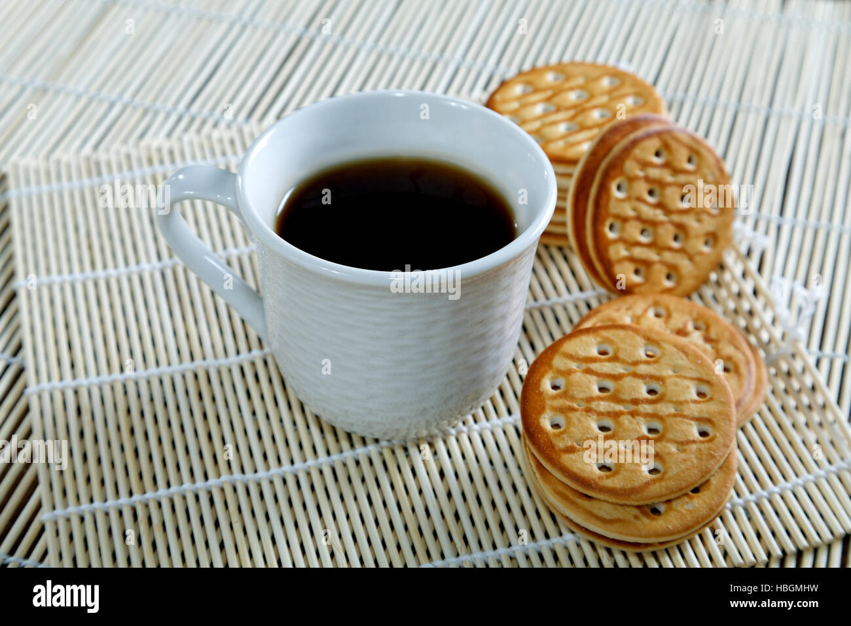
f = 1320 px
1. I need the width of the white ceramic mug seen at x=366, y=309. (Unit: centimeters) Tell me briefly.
Around 9.1 cm across.
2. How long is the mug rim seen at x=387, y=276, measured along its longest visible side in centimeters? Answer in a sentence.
I make the mug rim seen at x=387, y=276 about 8.0 cm.
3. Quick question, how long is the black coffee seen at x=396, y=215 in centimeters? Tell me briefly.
close to 6.8 cm
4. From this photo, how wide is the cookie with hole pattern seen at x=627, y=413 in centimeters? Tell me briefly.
About 6.0 cm.
